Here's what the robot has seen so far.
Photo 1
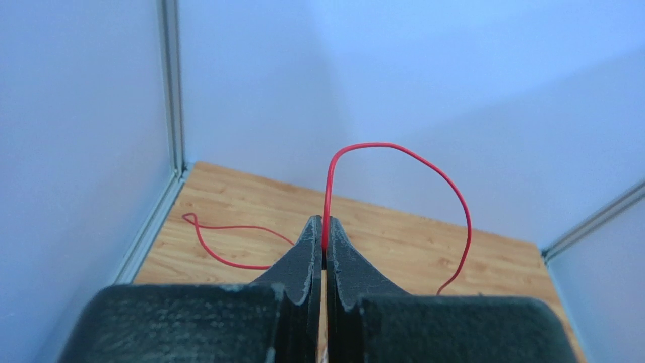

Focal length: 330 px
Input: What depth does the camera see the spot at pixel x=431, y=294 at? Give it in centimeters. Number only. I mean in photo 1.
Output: 83.4
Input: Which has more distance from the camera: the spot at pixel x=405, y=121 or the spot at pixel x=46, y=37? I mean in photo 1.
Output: spot at pixel x=405, y=121
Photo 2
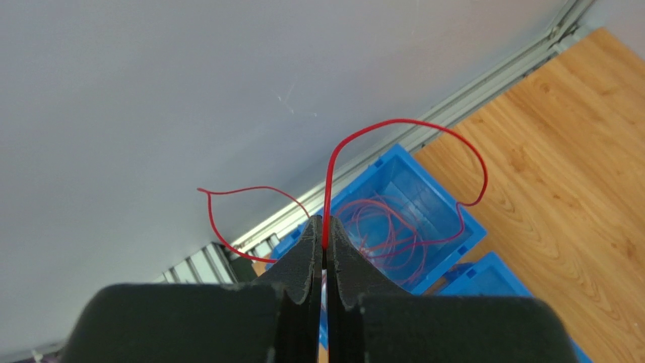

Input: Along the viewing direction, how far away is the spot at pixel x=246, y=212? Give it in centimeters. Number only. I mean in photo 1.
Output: 85.0
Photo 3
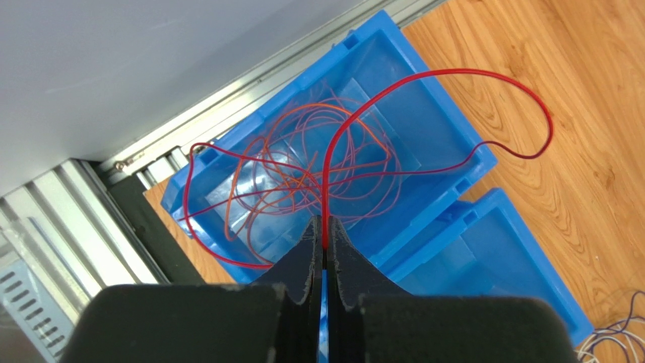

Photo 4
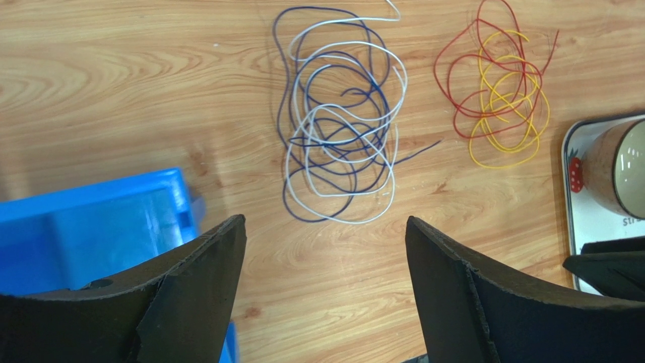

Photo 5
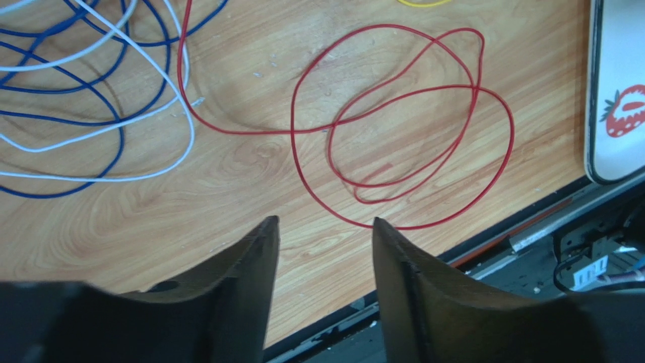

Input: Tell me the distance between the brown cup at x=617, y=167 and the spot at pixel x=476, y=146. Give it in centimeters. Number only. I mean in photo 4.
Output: 16.4
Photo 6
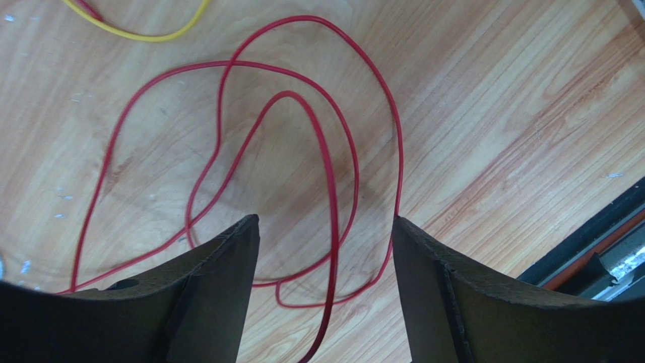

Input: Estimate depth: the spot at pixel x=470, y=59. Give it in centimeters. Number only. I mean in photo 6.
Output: 13.5
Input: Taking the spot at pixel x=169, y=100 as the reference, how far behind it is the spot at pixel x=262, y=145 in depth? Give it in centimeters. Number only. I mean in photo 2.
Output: 12.8
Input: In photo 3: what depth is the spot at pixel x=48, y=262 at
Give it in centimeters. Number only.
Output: 32.2
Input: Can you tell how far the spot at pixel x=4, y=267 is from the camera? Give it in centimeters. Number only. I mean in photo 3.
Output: 31.6
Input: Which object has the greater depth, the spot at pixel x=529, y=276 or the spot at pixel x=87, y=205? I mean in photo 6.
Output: spot at pixel x=529, y=276
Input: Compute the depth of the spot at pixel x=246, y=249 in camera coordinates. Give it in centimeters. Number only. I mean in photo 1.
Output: 78.1
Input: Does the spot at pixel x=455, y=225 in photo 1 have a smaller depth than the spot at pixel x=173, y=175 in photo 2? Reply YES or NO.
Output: NO
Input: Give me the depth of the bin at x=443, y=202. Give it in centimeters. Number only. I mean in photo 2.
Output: 39.5
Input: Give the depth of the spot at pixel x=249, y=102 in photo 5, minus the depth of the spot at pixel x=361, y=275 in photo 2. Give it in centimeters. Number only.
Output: 11.3
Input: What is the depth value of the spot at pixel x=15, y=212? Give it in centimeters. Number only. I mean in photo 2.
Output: 23.8
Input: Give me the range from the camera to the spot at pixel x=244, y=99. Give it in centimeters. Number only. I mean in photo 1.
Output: 76.3
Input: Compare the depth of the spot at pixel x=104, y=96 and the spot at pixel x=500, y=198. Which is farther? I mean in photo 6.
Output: spot at pixel x=500, y=198
